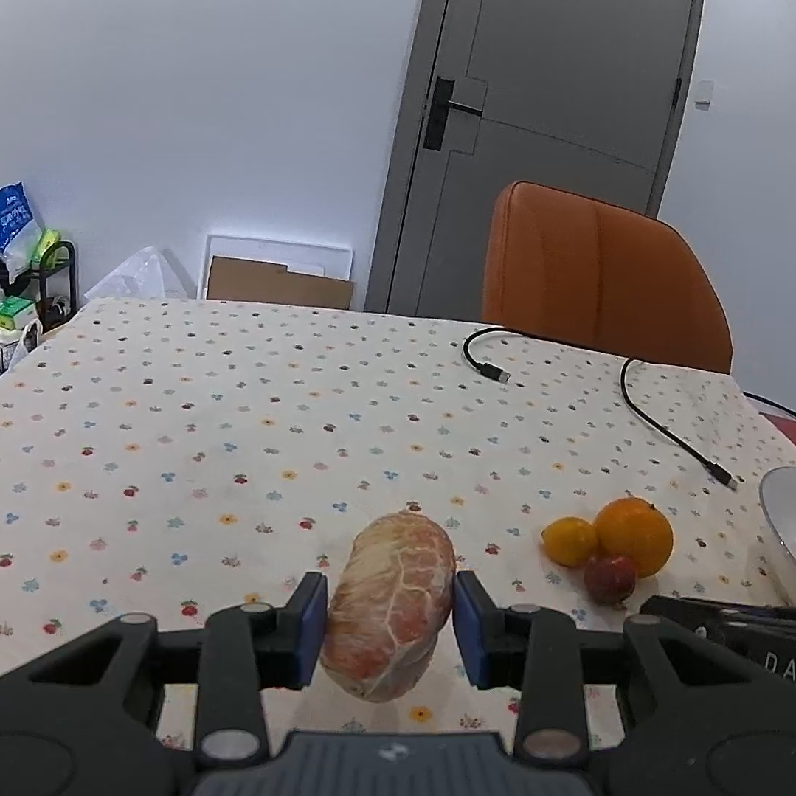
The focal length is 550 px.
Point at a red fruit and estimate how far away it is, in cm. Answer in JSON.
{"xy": [609, 579], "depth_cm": 23.0}
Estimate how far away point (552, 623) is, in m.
0.10
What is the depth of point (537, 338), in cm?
53.4
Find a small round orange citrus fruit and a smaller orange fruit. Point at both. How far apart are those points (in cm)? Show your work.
Small round orange citrus fruit: pixel (629, 529), depth ≈ 24.6 cm
Smaller orange fruit: pixel (568, 539), depth ≈ 25.2 cm
Offset in the image plane ≈ 3.0 cm
Depth offset = 25.2 − 24.6 = 0.6 cm
Distance = √(offset in the image plane² + depth offset²) = √(3.0² + 0.6²) = 3.1 cm
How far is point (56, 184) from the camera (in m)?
1.39
